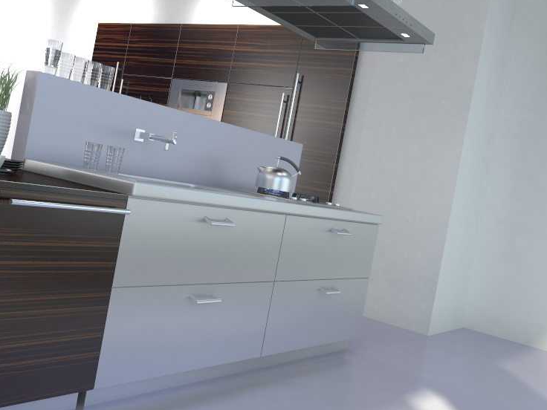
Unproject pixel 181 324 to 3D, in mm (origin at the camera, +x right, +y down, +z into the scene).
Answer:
(-403, 523, 2908)

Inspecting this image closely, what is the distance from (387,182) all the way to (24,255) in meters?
3.89

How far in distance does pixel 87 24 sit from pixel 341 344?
5.64 meters

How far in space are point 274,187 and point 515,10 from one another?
3.31 meters

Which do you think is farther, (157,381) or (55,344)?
(157,381)

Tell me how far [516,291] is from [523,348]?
0.52 m

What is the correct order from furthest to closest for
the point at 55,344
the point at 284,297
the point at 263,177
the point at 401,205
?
the point at 401,205 > the point at 263,177 > the point at 284,297 > the point at 55,344

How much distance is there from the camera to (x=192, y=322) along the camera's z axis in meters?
2.96

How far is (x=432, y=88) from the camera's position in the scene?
5.45m

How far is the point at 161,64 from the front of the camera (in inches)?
284

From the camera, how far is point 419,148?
5.48 m

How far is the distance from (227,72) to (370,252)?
10.2 feet

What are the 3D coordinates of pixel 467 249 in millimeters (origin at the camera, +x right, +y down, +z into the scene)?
(1688, 391, 5765)

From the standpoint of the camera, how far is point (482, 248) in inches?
236

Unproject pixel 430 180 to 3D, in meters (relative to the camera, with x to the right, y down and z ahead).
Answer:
(1.29, -0.20, 5.41)

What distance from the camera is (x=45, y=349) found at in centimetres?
234

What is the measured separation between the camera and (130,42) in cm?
753

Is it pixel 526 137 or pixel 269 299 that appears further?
pixel 526 137

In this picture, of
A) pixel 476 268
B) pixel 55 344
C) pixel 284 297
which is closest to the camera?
pixel 55 344

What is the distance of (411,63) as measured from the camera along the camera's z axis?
5.58 m

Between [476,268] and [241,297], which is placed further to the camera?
[476,268]

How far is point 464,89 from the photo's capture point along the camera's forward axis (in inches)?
209

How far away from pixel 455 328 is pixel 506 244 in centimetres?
87
